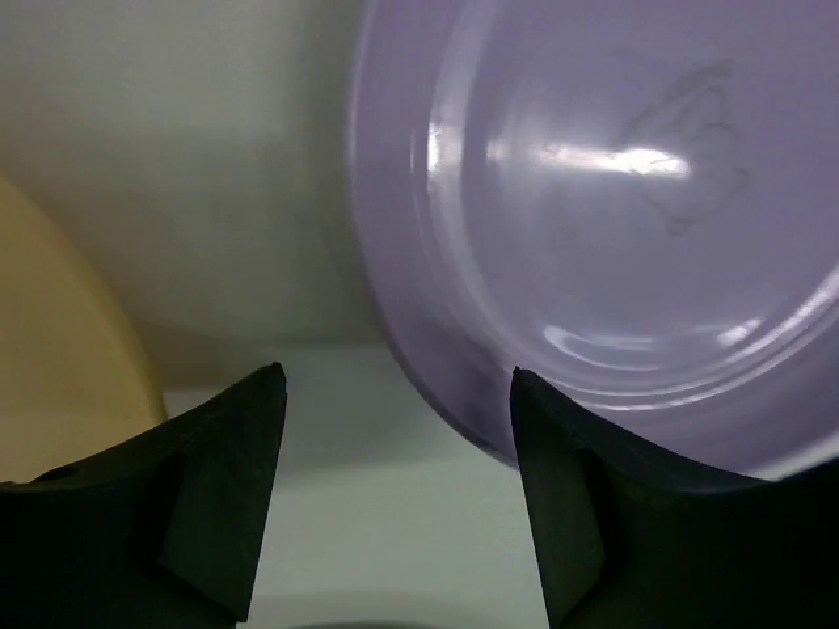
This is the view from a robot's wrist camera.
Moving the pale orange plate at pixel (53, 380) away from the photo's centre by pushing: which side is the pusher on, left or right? right
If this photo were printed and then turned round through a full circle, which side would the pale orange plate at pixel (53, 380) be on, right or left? left
